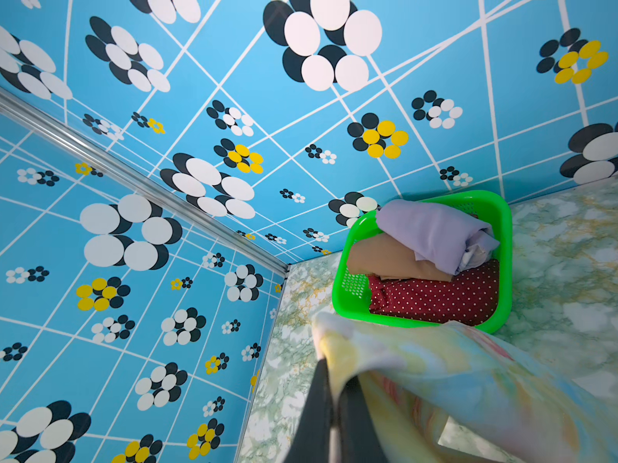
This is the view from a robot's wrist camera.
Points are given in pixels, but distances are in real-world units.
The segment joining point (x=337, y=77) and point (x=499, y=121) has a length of 286 millimeters.
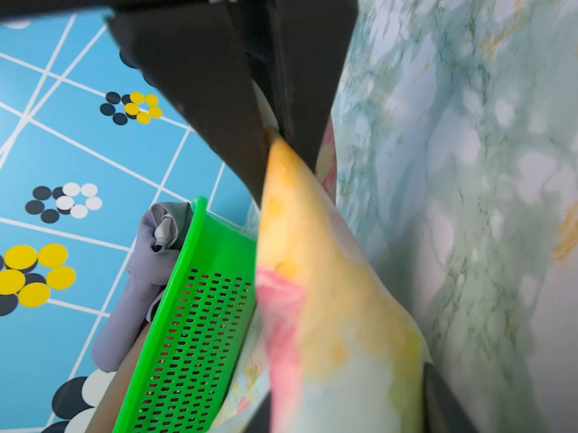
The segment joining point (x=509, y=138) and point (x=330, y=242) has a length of 105 millimeters.
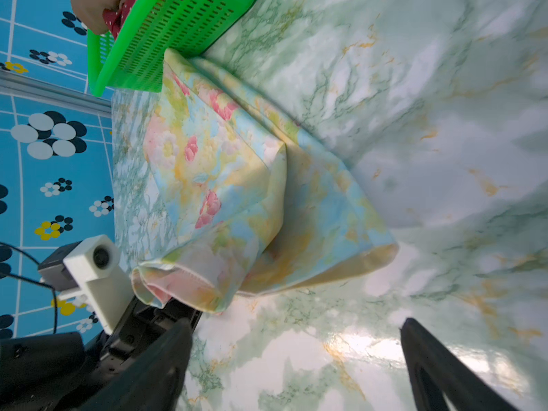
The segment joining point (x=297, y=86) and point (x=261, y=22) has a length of 95 millimeters.
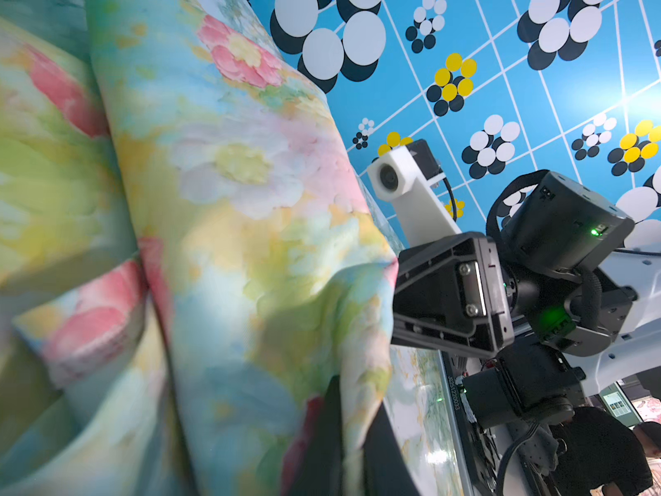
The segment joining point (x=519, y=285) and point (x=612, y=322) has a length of 93 millimeters.
